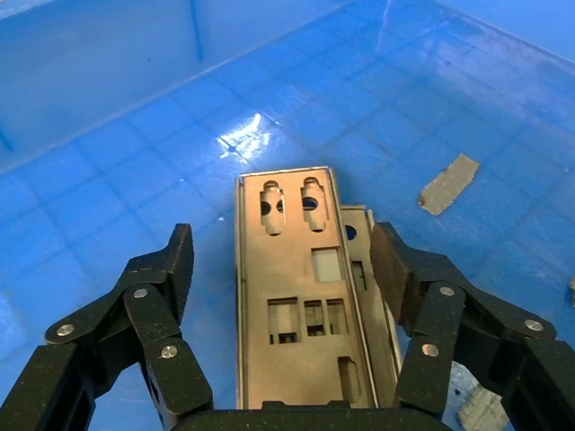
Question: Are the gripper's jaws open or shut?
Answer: Open

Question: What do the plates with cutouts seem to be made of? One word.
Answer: Metal

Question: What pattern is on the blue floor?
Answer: It has a grid of lines forming squares.

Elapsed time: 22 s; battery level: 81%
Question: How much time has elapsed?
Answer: The elapsed time is 22 seconds.

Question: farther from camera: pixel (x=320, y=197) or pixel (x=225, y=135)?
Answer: That's pixel (x=225, y=135).

